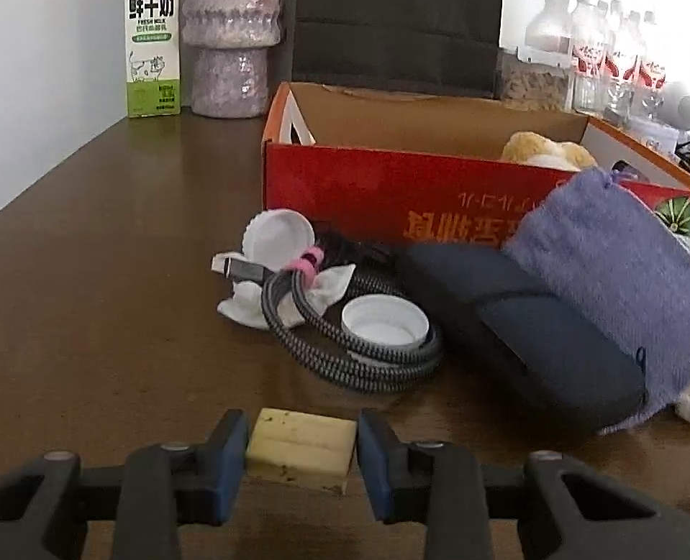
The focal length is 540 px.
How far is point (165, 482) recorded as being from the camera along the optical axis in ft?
0.273

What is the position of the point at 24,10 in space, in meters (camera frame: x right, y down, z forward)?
(-0.496, -0.432, 0.657)

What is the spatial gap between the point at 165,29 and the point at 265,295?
0.534 metres

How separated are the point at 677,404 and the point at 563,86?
54.1 cm

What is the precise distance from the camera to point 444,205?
324mm

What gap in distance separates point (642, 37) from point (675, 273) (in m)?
0.658

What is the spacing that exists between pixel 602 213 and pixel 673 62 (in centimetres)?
68.6

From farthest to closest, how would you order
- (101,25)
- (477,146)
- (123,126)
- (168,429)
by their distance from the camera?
(101,25), (123,126), (477,146), (168,429)

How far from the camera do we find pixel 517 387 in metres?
0.203

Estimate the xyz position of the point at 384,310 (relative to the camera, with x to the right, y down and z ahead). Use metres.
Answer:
(0.019, 0.015, 0.260)

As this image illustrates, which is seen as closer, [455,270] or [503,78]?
[455,270]

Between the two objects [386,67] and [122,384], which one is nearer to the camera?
[122,384]

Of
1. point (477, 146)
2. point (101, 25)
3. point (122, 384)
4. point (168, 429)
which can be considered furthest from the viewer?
point (101, 25)

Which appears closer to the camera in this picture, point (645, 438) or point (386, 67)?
point (645, 438)

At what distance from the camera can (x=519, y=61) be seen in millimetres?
623

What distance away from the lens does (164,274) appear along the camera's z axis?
12.15 inches

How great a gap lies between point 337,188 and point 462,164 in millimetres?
76

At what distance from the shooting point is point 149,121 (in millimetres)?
630

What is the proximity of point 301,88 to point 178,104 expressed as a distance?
0.249 m

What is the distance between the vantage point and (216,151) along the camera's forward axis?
0.533 meters

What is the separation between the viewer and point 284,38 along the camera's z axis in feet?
2.136

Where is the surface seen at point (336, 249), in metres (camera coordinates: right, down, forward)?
(-0.005, -0.017, 0.299)

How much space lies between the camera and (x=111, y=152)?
514 mm
